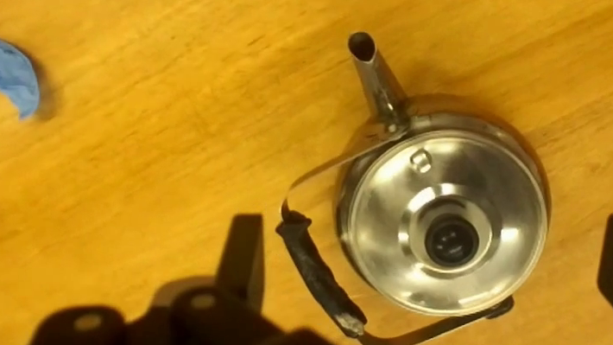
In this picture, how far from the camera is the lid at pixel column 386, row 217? around 301 mm
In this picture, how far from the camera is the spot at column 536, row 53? around 354 mm
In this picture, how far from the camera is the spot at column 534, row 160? around 314 mm
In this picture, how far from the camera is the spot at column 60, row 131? around 389 mm
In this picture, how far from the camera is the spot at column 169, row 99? around 378 mm
